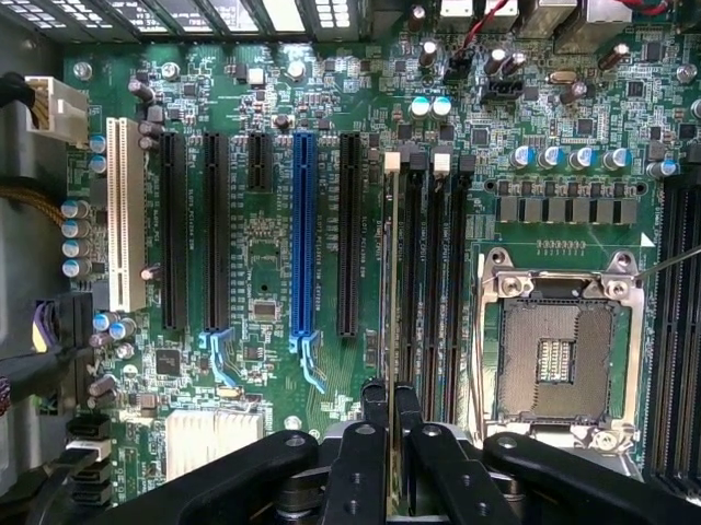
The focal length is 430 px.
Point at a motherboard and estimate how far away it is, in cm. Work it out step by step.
Pixel: (322, 218)
Edges: (65, 271), (669, 240)
Span in pixels = √((669 − 65)² + (271 − 240)²) = 605 px
Real span ≈ 27.5 cm
Depth = focal length × real span ÷ span in pixels = 430 × 27.5 ÷ 605 = 19.5 cm
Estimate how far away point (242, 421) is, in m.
0.202
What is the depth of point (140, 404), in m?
0.210
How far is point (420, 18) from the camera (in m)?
0.179
